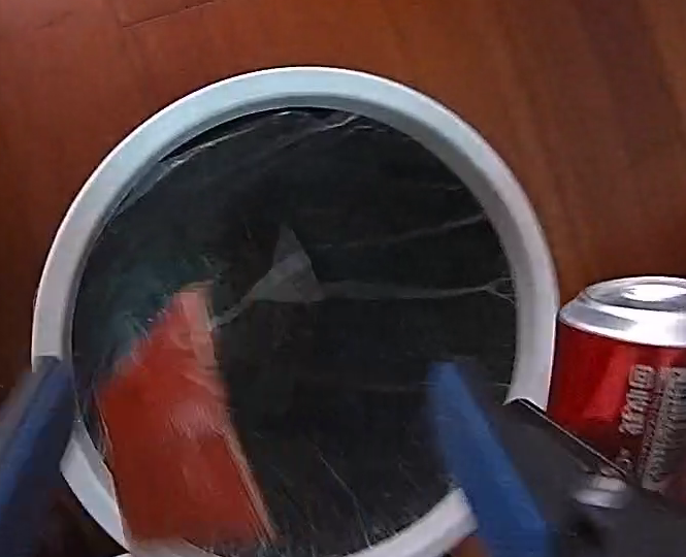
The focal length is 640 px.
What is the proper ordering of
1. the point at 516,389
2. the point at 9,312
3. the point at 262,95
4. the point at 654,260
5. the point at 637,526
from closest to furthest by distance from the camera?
the point at 637,526 < the point at 262,95 < the point at 516,389 < the point at 9,312 < the point at 654,260

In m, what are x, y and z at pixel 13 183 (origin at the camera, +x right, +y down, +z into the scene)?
(-0.268, -0.074, 0.464)

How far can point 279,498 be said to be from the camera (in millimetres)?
352

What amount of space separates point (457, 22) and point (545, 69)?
11.6cm

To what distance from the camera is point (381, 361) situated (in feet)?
1.43

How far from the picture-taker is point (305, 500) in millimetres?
349

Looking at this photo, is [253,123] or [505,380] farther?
[505,380]

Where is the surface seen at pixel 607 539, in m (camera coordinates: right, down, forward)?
(0.037, 0.037, 0.077)

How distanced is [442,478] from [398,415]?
0.230 feet

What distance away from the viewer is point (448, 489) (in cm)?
32.1

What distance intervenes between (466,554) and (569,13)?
586 millimetres

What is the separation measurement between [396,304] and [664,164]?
0.48m

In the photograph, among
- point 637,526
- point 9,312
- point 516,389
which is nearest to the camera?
point 637,526

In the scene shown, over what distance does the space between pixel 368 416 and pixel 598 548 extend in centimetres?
33.9

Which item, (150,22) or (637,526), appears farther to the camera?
(150,22)

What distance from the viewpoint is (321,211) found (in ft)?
1.43

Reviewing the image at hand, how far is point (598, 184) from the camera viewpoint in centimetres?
66.7

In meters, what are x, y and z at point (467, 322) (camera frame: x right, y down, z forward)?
(0.072, 0.026, 0.361)

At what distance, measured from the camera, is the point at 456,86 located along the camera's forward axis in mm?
599

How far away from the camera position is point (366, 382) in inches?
17.31

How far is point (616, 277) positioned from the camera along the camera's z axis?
2.240 feet

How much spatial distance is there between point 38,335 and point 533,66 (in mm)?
573

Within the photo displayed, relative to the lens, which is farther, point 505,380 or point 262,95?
point 505,380
